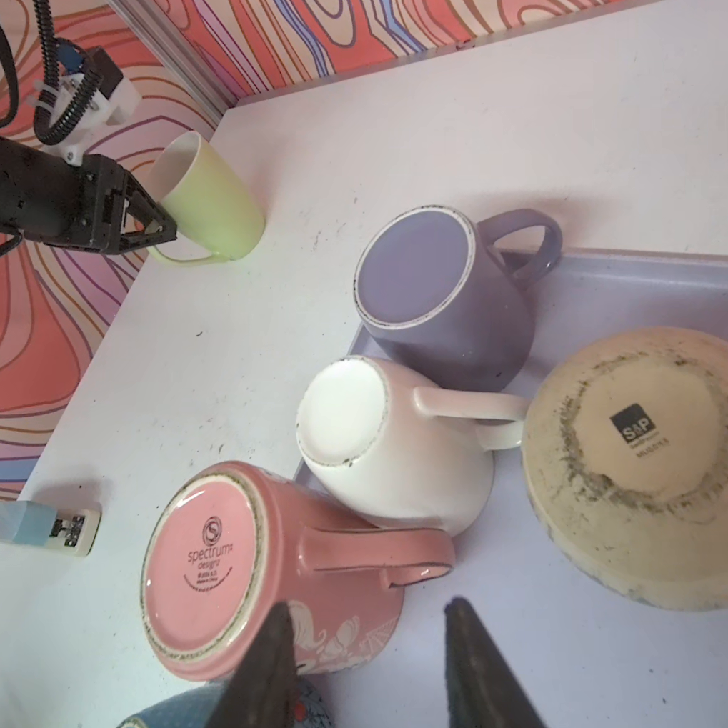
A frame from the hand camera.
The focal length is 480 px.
Question: After turning this image 90 degrees to the left, is the beige mug located at (667, 466) in the bottom or top half?
Answer: top

Question: In a sideways sweep starting at the far right edge of the camera view, does the gripper line up with the pink mug located at (213, 563) after or before its current spot?
Answer: after

Question: From the middle of the image, which direction, right or left, should a sideways sweep go so that it meets the pink mug located at (213, 563) on its way to the border?
Answer: left

Question: If this photo were cropped to just its right half, would most of the beige mug located at (667, 466) survive the crop?
Answer: yes

